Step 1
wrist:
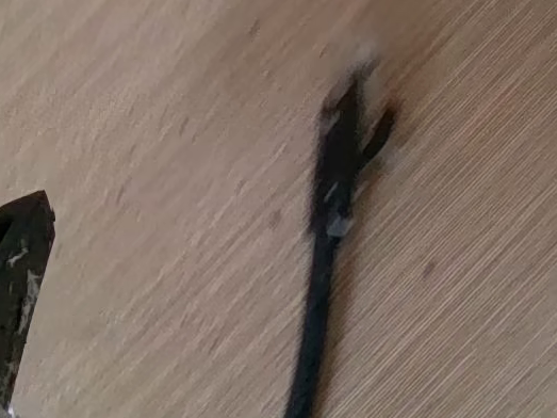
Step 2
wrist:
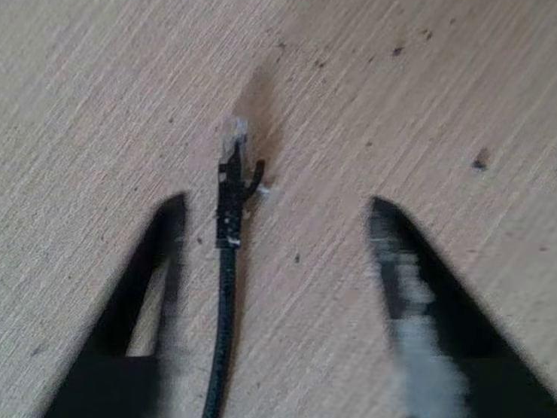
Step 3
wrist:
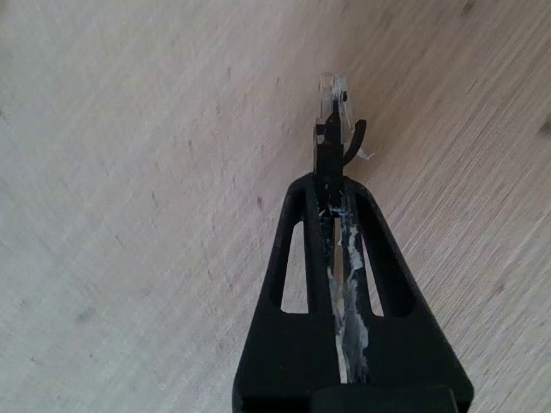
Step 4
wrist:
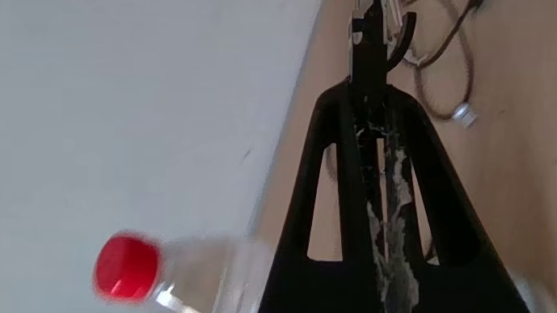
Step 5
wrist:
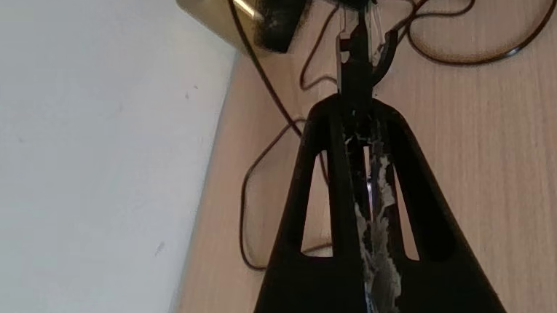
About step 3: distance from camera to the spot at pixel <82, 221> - 0.14 m
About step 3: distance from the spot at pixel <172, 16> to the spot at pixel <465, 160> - 0.11 m
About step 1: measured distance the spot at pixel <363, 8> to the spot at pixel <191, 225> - 0.06 m
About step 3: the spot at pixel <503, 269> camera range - 0.13 m
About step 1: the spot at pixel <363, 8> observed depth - 0.16 m
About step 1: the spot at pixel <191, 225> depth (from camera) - 0.16 m
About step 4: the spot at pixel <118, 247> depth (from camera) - 0.27 m
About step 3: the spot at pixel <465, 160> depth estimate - 0.13 m
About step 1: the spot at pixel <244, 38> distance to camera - 0.16 m
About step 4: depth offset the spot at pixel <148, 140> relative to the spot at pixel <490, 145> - 0.09 m
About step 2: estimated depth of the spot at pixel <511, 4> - 0.17 m
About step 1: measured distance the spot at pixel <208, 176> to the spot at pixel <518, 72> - 0.07 m
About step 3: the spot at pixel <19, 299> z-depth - 0.14 m
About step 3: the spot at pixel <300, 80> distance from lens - 0.13 m
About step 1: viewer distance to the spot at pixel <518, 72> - 0.15 m
